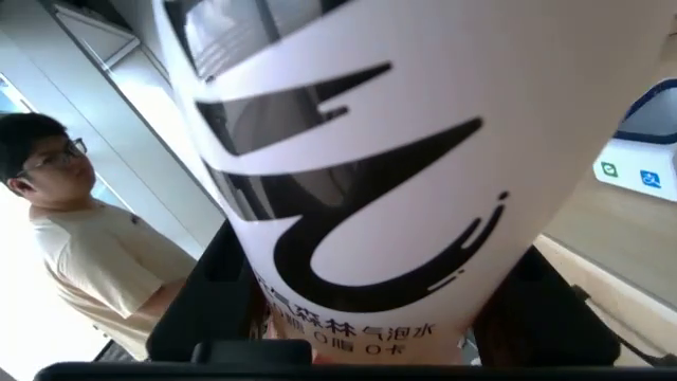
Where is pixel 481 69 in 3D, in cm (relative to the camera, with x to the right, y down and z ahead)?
(1.7, -1.4, 4.0)

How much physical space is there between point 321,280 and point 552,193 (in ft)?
0.136

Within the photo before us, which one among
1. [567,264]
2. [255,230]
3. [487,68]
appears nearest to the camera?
[487,68]

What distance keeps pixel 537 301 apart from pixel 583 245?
340mm

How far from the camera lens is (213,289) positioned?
78 millimetres

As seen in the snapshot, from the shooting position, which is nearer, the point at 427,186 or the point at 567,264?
the point at 427,186

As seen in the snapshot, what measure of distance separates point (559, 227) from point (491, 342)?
1.201 feet

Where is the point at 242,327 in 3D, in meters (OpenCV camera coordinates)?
(-0.020, 0.028, 0.071)

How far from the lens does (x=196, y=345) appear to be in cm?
6.6

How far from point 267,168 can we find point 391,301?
3.5cm

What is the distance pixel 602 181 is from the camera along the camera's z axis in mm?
396

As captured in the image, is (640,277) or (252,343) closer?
(252,343)

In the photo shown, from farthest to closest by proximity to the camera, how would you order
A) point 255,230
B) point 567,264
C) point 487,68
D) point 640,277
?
1. point 567,264
2. point 640,277
3. point 255,230
4. point 487,68

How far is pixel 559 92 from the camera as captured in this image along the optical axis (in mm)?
42

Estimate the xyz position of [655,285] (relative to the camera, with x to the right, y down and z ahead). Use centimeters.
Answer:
(25.4, 7.5, 27.4)

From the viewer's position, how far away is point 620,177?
35.9 cm

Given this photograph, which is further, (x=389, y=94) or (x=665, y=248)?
(x=665, y=248)

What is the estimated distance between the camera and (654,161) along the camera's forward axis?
12.22 inches

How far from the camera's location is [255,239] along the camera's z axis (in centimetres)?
6.3

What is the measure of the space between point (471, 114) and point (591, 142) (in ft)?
0.072

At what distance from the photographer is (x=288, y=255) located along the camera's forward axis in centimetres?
6.1

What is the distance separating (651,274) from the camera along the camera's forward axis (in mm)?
282

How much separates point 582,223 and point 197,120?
42.7 centimetres
